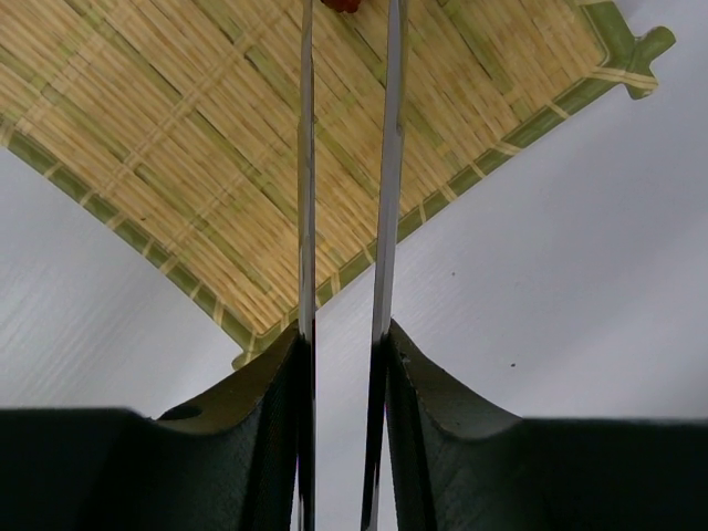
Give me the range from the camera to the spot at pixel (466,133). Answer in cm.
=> It's roughly 18.4cm from the lens.
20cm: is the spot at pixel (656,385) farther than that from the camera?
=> yes
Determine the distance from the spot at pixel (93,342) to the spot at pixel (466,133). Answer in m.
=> Estimated: 0.218m.
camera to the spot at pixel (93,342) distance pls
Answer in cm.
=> Depth: 23.2cm.
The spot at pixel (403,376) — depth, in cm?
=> I'd say 9.4cm.
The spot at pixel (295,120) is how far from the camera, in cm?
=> Roughly 18.1cm.
